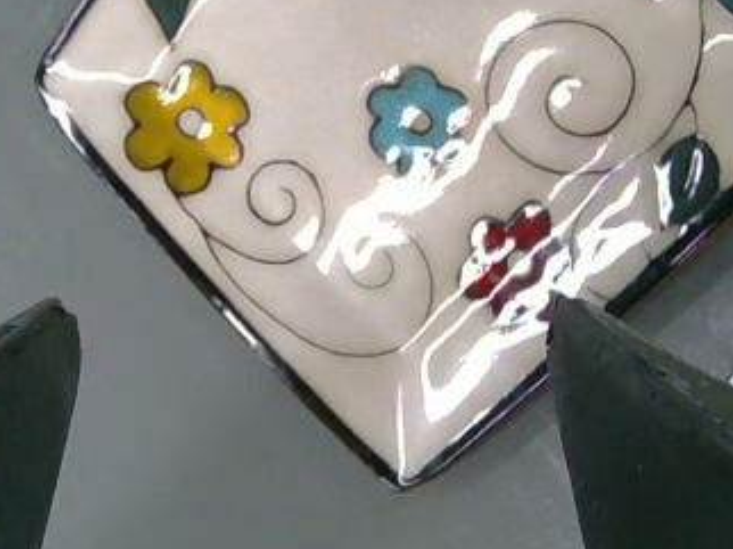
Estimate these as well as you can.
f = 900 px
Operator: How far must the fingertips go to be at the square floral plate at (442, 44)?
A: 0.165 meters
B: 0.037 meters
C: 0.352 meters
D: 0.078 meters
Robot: A
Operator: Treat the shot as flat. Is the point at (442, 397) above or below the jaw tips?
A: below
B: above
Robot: A
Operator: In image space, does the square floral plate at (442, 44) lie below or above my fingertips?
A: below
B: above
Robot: B
